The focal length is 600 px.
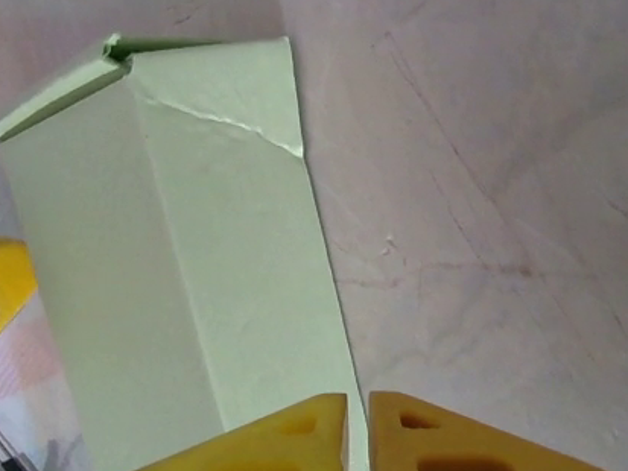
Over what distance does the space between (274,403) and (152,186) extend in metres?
0.06

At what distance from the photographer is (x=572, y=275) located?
0.365 ft

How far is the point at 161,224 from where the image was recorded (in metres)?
0.14

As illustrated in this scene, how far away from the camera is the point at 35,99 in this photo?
0.17 meters

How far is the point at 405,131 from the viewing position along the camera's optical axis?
0.13m

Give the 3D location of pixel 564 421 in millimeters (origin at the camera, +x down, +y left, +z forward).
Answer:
(38, -52, 122)

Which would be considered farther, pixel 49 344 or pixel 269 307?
pixel 49 344

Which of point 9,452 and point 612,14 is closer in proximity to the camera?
point 612,14

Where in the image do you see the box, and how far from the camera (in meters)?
[172,275], 0.140 meters

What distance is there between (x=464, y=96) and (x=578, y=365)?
0.06m

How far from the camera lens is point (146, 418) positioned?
0.17 m

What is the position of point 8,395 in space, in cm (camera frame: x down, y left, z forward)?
(12.7, 24.2, 49.3)

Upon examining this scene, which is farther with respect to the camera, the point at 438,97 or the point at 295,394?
the point at 295,394

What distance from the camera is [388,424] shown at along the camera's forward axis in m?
0.08

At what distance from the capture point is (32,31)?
266 mm

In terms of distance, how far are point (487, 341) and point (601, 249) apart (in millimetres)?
35

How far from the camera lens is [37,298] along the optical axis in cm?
36.8

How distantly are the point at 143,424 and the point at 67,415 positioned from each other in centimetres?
24.3
